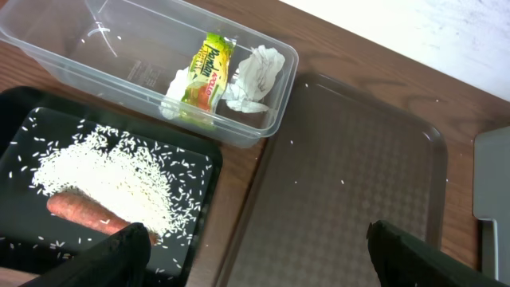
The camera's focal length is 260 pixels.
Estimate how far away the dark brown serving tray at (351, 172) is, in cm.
40.5
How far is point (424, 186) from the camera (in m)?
0.43
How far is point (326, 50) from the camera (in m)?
0.47
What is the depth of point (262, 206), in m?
0.36
